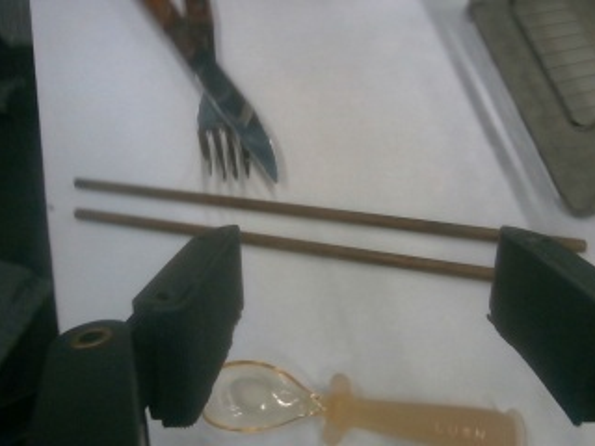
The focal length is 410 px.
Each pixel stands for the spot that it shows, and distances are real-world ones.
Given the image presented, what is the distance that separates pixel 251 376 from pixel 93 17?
0.214m

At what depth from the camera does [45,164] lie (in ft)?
0.676

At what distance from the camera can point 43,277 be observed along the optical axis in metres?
0.255

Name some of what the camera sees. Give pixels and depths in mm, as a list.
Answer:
- pale spoon (374,415): 170 mm

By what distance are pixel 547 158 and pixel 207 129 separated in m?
0.180

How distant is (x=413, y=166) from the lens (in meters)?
0.209

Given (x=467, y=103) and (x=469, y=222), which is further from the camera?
(x=467, y=103)

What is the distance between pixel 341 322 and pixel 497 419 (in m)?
0.079

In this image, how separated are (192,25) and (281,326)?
0.170 metres

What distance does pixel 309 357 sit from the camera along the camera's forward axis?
0.582 feet

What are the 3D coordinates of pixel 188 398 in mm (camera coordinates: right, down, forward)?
(-18, 30, 70)

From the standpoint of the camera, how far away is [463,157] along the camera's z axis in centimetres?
21.1

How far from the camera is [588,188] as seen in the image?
182 millimetres

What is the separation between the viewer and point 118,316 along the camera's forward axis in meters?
0.182

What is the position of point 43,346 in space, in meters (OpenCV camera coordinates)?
(-0.142, 0.069, 0.238)

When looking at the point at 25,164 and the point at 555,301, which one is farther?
the point at 25,164

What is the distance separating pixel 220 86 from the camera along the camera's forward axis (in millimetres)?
219

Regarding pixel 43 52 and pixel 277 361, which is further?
pixel 43 52
